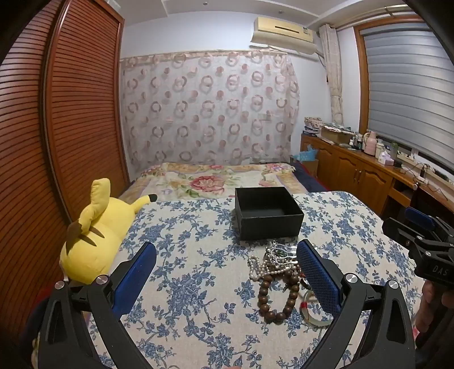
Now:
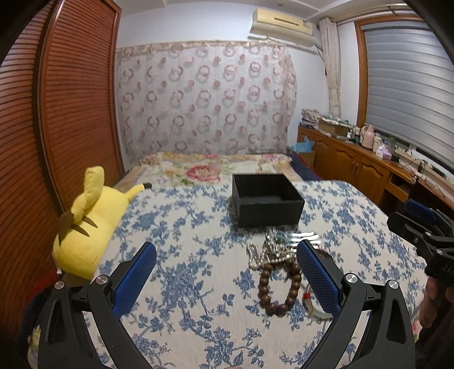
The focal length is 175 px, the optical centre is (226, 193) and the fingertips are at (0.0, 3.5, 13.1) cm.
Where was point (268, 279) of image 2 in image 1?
[267, 289]
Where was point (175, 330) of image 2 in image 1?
[180, 335]
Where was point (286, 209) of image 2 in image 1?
[287, 222]
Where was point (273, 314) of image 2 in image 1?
[272, 321]
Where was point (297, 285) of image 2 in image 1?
[295, 295]
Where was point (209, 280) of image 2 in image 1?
[212, 290]
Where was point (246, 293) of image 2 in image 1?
[246, 303]
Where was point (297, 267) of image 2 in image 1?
[295, 277]
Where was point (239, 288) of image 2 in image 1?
[240, 297]
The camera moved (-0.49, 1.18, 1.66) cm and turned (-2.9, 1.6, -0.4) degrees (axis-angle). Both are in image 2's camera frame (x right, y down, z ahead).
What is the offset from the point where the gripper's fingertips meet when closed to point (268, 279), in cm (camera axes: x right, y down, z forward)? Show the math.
Match in image 1: (267, 289)
Lens distortion: too large to triangulate
Depth by eye ≈ 22.2 cm
Right of the camera ≈ 5.9 cm
Down from the camera ≈ 12.3 cm
From the fingertips = (right, down, depth) - fingertips = (5.9, 12.3, 22.2) - (0.0, 3.5, 13.1) = (5.9, 8.8, 9.1) cm
Would the fingertips close on that exact spot? no
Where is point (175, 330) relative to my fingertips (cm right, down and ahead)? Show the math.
Match in image 1: (180, 335)
Lens distortion: too large to triangulate
Depth by eye ≈ 15.7 cm
Right of the camera ≈ -6.2 cm
Down from the camera ≈ 16.6 cm
From the fingertips = (right, down, depth) - fingertips = (-6.2, 16.6, 15.7) - (0.0, 3.5, 13.1) = (-6.2, 13.1, 2.6) cm
Would the fingertips close on that exact spot? no
